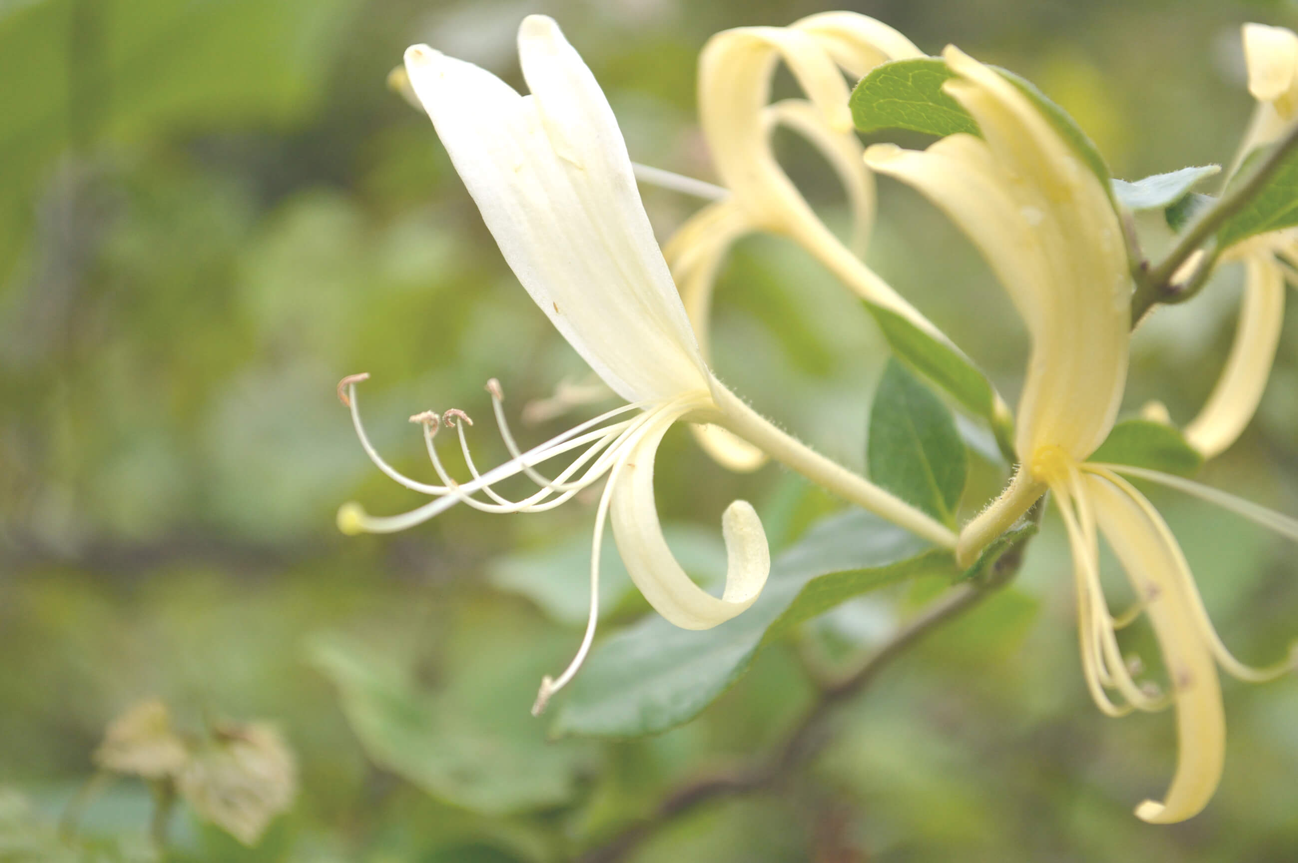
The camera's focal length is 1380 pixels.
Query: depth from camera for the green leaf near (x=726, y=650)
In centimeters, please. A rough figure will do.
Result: 8 cm
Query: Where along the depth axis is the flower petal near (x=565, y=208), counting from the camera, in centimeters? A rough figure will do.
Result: 7 cm
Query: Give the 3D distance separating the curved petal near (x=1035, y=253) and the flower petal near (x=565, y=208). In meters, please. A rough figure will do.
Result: 0.02 m
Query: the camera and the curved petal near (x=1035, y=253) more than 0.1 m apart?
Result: nope
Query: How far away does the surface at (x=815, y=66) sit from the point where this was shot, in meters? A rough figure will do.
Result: 0.08 m
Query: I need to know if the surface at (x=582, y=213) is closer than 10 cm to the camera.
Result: yep
